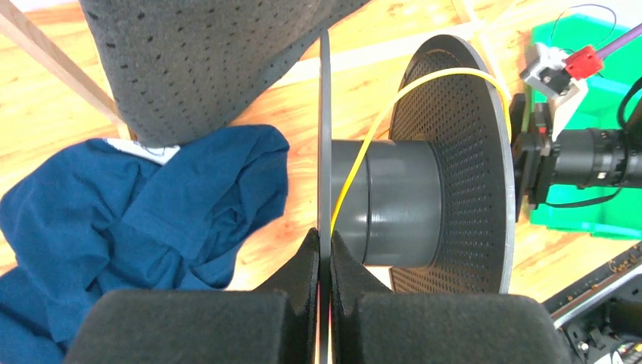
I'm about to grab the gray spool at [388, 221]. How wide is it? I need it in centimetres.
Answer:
roughly 5.2cm
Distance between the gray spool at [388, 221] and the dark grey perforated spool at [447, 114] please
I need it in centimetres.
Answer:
roughly 6.4cm
